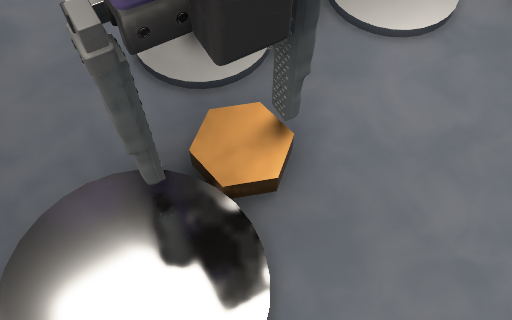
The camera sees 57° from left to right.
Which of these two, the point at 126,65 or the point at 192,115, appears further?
the point at 192,115

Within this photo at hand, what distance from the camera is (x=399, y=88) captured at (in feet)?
1.14

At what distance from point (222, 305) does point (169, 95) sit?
0.16 metres

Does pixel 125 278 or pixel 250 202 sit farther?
pixel 250 202

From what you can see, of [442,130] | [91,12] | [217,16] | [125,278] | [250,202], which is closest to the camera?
[217,16]

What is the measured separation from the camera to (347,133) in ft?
1.07

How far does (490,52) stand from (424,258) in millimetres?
184

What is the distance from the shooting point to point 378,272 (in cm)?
27.6

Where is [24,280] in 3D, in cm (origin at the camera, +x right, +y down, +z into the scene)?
(-12.8, 6.7, 26.2)

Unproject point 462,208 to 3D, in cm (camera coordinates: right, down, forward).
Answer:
(13.0, 3.0, 29.7)

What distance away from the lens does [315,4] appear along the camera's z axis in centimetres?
22.1

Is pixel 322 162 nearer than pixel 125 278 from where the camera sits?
No

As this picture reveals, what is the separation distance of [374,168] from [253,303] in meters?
0.12

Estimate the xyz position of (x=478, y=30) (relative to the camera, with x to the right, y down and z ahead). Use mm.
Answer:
(178, -104, 378)

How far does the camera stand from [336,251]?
0.28 m

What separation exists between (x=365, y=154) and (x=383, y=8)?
5.35 inches

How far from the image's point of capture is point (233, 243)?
0.27 m

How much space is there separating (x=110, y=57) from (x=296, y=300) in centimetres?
16.6

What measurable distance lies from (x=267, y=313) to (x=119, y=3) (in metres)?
0.17

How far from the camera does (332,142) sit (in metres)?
0.32

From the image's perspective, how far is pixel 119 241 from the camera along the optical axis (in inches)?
10.80

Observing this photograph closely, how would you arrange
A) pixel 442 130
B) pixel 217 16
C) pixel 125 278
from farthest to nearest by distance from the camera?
pixel 442 130 → pixel 125 278 → pixel 217 16

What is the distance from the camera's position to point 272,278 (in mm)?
274
